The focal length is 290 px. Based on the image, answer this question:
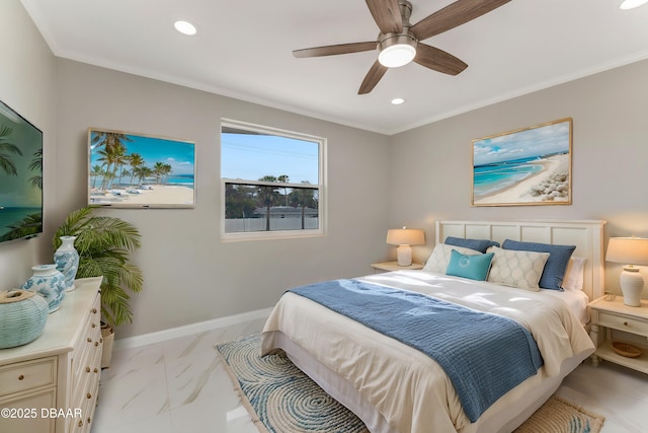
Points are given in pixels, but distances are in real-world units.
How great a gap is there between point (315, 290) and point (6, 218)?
193 centimetres

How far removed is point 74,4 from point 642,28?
13.1 feet

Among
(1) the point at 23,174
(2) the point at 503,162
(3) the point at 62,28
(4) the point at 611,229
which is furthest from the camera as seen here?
(2) the point at 503,162

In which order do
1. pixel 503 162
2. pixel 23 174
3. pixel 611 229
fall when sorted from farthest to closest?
1. pixel 503 162
2. pixel 611 229
3. pixel 23 174

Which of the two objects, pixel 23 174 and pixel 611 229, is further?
pixel 611 229

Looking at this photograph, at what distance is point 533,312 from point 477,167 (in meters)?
2.07

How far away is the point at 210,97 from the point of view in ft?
10.1

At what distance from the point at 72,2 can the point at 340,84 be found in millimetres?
2127

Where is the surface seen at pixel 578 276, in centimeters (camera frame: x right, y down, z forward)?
(230, 54, 259)

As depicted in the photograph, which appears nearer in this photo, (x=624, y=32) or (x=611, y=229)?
(x=624, y=32)

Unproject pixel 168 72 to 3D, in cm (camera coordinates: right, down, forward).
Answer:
(-149, -138, 275)

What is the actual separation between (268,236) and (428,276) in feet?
6.27

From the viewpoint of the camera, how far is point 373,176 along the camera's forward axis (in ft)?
14.7

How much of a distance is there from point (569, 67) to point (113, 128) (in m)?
4.19

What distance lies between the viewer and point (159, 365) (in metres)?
2.40

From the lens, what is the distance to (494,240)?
10.9 ft

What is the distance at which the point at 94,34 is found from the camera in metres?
2.20

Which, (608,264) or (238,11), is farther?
(608,264)

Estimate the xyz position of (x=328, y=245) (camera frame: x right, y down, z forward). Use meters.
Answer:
(0.06, 0.41, 4.02)

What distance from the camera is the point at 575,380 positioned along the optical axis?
2.17 m

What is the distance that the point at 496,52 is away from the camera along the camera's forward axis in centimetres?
239

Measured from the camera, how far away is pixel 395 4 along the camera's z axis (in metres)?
1.47

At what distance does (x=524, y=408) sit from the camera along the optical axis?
1662 mm
